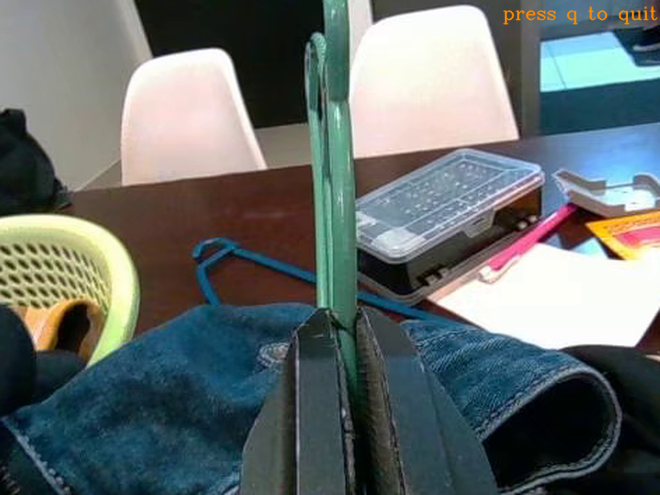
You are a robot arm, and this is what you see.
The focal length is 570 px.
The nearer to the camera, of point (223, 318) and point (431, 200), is point (223, 318).
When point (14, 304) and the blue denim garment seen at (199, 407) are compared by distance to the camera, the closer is the blue denim garment seen at (199, 407).
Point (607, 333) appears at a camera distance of 36.9 centimetres.
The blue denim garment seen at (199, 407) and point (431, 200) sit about 38.6 centimetres from each other.
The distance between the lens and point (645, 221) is 47.2 centimetres.
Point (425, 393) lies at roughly 8.1 centimetres from the camera.
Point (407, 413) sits 7.7 centimetres from the camera.
